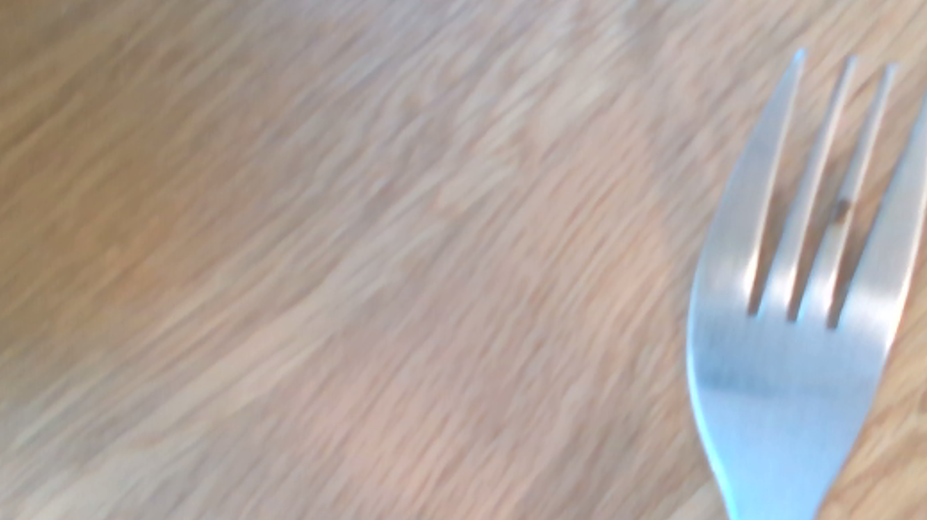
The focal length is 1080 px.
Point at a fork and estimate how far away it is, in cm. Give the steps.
Position in the image: (781, 380)
Edges: (688, 332), (876, 383)
Span in the image = sqrt((876 - 688)**2 + (383 - 332)**2) = 195 px
Actual span ~ 2.7 cm
Distance = focal length * actual span / span in the image = 1080 * 2.7 / 195 = 15.0 cm
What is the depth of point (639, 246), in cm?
14.9
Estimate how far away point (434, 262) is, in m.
0.15
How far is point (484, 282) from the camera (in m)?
0.15
